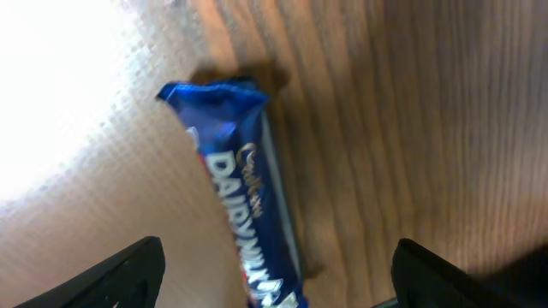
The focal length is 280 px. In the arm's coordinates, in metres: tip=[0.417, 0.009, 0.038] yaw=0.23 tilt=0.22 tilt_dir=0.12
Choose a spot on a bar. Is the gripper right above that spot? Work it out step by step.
Bar: at (244, 205)
Spot straight below the gripper: (262, 215)
Gap right in the picture ≈ -0.007 m
Gap up in the picture ≈ 0.008 m
Picture right, in the arm's axes = (cos(yaw), sin(yaw)) = (cos(0.23), sin(0.23)) = (0.974, 0.228)
Picture up, in the arm's axes = (-sin(yaw), cos(yaw)) = (-0.228, 0.974)
Move = gap right × picture right + gap up × picture up = -0.007 × (0.974, 0.228) + 0.008 × (-0.228, 0.974) = (-0.009, 0.006) m
New position = tip + move = (0.417, 0.009) + (-0.009, 0.006) = (0.408, 0.015) m
Length of the move = √((-0.009)² + 0.006²) = 0.011 m
Lined up (within 0.02 m)? 0.011 < 0.02, so yes
